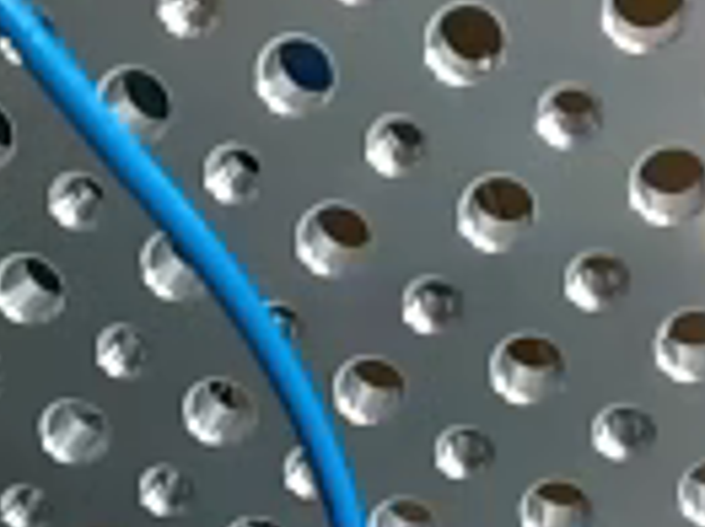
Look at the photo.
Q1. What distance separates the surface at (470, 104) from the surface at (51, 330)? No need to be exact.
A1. 0.06 meters.

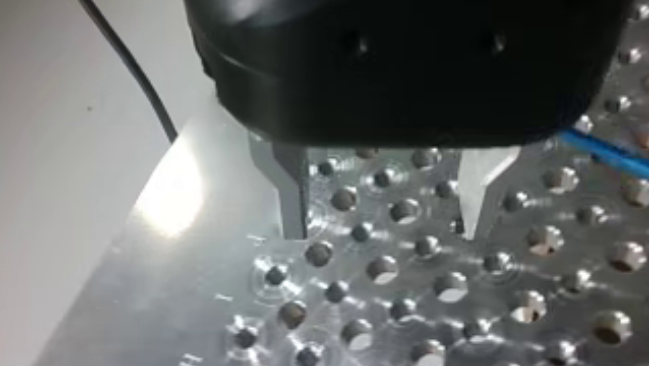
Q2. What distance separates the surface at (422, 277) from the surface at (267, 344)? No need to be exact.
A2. 0.05 meters.

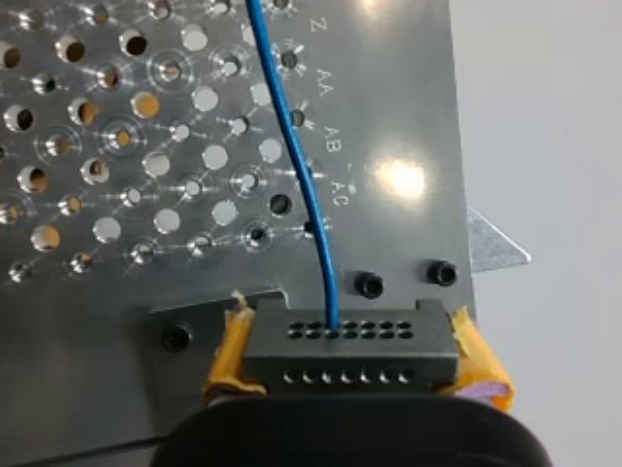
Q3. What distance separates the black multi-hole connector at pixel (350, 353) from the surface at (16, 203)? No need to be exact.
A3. 0.14 meters.

